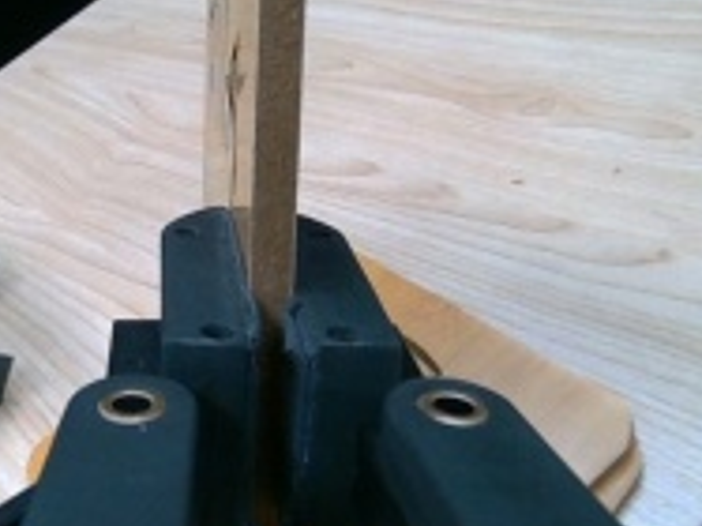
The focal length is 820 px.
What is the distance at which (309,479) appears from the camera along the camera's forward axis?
8.3cm

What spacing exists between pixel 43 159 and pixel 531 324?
0.28 metres

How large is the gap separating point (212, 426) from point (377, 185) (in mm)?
263

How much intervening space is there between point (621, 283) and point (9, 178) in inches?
12.31

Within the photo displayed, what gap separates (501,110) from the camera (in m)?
0.36

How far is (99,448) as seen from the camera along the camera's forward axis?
6.5 centimetres

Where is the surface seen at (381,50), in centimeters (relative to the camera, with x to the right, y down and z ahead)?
(1.3, -10.5, 41.4)

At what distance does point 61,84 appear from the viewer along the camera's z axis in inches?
19.27

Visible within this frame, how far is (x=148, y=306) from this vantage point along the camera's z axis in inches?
12.62

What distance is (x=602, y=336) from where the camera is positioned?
0.26m

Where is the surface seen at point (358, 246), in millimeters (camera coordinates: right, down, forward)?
(1, -7, 317)

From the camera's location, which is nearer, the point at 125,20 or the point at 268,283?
the point at 268,283

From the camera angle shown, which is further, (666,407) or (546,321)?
(546,321)

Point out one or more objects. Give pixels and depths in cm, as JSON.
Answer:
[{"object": "board", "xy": [260, 28], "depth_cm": 7.8}]

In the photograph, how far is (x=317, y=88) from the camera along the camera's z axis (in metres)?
0.40

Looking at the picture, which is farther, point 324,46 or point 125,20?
point 125,20

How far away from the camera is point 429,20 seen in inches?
16.64
